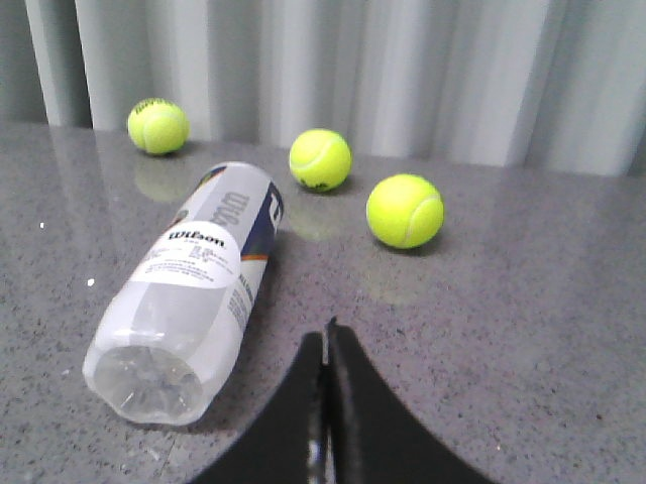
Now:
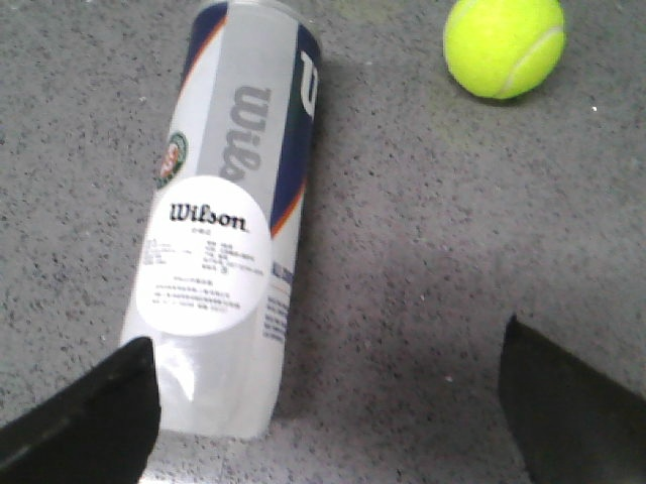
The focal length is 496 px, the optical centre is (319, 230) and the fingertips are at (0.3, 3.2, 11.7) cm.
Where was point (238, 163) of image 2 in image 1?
[223, 218]
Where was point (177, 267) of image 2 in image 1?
[169, 256]
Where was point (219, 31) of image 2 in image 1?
[219, 174]
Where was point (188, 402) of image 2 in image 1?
[163, 322]
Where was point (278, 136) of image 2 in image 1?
[252, 217]
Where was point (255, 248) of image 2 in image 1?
[229, 258]
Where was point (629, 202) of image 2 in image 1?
[512, 304]
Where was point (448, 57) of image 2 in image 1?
[369, 218]
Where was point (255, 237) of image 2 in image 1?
[230, 253]
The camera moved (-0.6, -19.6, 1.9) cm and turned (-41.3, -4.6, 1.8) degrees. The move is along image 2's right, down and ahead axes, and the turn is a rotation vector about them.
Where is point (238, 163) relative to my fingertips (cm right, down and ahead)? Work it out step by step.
In image 1: (223, 218)
Lens distortion: small
Without the rotation = (223, 218) rotated by (41.3, 4.6, -1.8) degrees = (232, -219)
Shift in y = -219 − 163 = -382 px
Pixels from centre = -219 − 230 = -449 px
Depth = (focal length × move down − pixels from centre × move ahead) / shift = (496 × (-19.6) − (-449) × 1.9) / (-382) = (-9721.6 − (-853.1)) / (-382) = -8868.5 / (-382) = 23.2 cm
Right of the camera = (x − centre x) × depth / focal length = (238 − 319) × 23.2 / 496 = -3.8 cm
Down from the camera = (y − centre y) × depth / focal length = (163 − 230) × 23.2 / 496 = -3.1 cm
Offset = (right, down, depth) − fingertips = (-3.8, -3.1, 23.2) − (0.3, 3.2, 11.7) = (-4.1, -6.3, 11.5) cm
Between the fingers? no
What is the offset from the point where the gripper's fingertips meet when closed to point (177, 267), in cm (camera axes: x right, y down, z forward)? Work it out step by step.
In image 1: (169, 256)
Lens distortion: small
Without the rotation = (169, 256) rotated by (41.3, 4.6, -1.8) degrees = (174, -151)
Shift in y = -151 − 267 = -418 px
Pixels from centre = -151 − 230 = -381 px
Depth = (focal length × move down − pixels from centre × move ahead) / shift = (496 × (-19.6) − (-381) × 1.9) / (-418) = (-9721.6 − (-723.9)) / (-418) = -8997.7 / (-418) = 21.5 cm
Right of the camera = (x − centre x) × depth / focal length = (177 − 319) × 21.5 / 496 = -6.2 cm
Down from the camera = (y − centre y) × depth / focal length = (267 − 230) × 21.5 / 496 = 1.6 cm
Offset = (right, down, depth) − fingertips = (-6.2, 1.6, 21.5) − (0.3, 3.2, 11.7) = (-6.5, -1.6, 9.8) cm
Between the fingers? no
